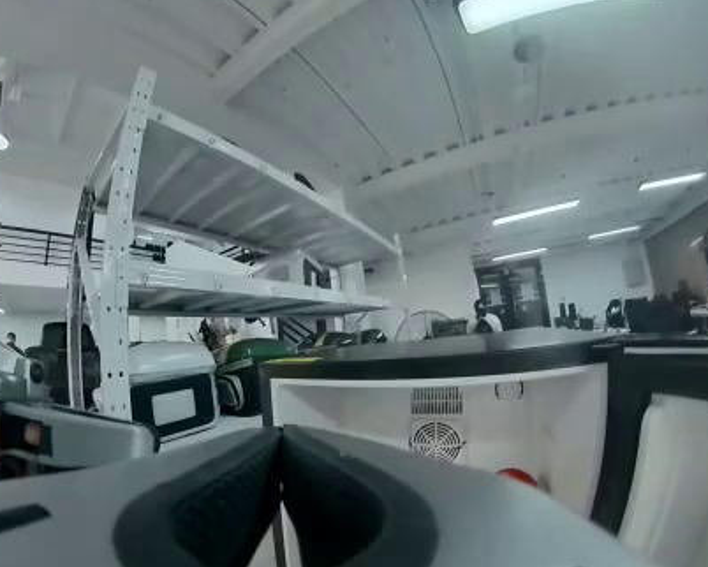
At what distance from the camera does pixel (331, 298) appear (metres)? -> 1.048 metres or so.
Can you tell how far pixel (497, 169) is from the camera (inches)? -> I'd say 115.2 inches.
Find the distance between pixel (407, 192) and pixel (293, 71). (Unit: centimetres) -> The distance is about 213.7 centimetres.
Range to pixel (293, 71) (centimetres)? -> I'd say 141.6 centimetres.
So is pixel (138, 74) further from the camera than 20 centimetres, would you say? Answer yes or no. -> Yes.
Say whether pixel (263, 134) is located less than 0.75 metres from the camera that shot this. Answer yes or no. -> No.
